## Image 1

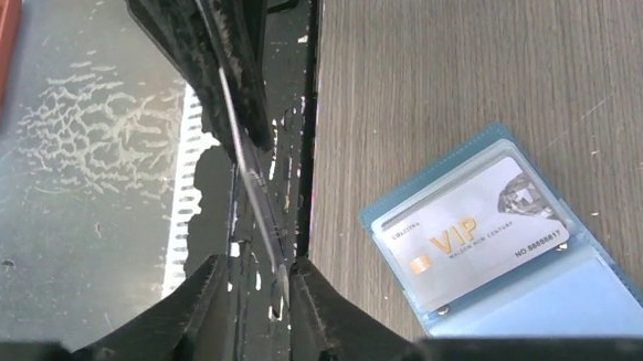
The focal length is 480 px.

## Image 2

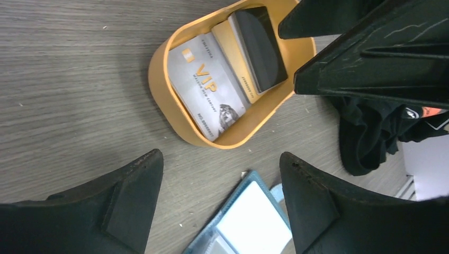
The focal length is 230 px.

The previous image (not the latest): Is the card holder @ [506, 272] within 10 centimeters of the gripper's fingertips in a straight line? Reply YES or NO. NO
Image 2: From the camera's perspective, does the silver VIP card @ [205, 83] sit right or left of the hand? left
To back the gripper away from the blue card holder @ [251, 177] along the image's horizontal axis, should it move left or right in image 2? left
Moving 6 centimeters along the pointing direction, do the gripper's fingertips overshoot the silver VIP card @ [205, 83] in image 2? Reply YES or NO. NO
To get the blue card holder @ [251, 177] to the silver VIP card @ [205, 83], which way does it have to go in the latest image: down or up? up
